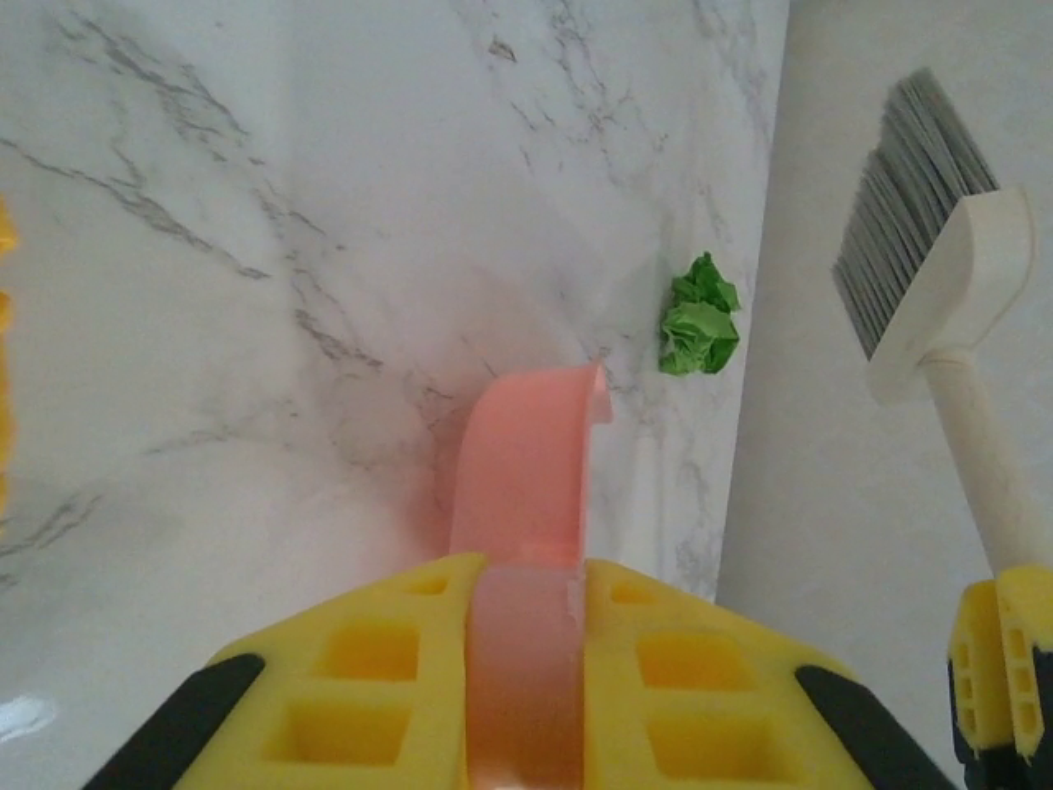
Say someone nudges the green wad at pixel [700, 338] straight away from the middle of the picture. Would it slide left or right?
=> Right.
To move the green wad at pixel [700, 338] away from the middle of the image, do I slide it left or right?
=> Right.
